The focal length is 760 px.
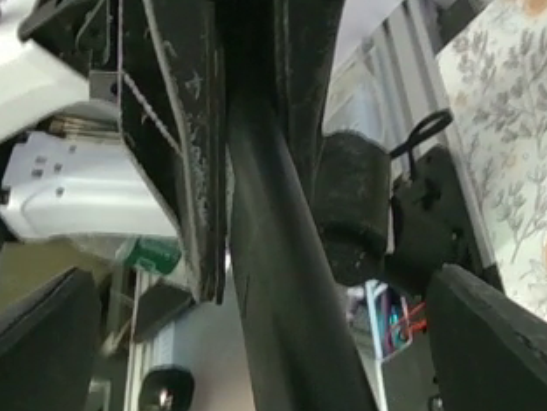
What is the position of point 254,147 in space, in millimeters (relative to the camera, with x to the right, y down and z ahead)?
(-4, -13, 174)

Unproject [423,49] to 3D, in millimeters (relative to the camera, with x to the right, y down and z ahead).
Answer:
(140, -146, 704)

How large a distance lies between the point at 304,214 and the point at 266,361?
0.036 m

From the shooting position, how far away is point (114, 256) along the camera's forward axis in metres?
0.813

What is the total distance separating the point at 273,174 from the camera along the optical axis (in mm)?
163

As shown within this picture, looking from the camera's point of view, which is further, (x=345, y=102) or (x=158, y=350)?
(x=158, y=350)

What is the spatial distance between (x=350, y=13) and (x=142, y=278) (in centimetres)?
51.7

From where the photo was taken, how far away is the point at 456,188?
583mm

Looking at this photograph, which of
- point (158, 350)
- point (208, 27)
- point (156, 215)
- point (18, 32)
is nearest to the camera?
point (208, 27)

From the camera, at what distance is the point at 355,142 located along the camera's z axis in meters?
0.507

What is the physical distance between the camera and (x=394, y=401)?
561 mm

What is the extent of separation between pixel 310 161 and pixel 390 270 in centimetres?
34.2

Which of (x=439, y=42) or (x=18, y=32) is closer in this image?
(x=18, y=32)

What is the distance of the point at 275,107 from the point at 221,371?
635 mm

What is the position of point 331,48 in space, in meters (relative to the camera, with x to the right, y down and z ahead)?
(0.016, -0.043, 0.207)

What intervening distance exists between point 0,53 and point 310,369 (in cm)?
31.1

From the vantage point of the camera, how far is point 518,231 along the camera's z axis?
525 millimetres

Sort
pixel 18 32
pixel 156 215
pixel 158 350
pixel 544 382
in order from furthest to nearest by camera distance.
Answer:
1. pixel 158 350
2. pixel 156 215
3. pixel 18 32
4. pixel 544 382

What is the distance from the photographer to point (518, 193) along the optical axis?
53.8 cm

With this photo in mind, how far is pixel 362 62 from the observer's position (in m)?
0.790

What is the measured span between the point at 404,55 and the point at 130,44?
537 millimetres

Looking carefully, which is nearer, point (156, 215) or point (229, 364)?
point (156, 215)

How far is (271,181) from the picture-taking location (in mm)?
160
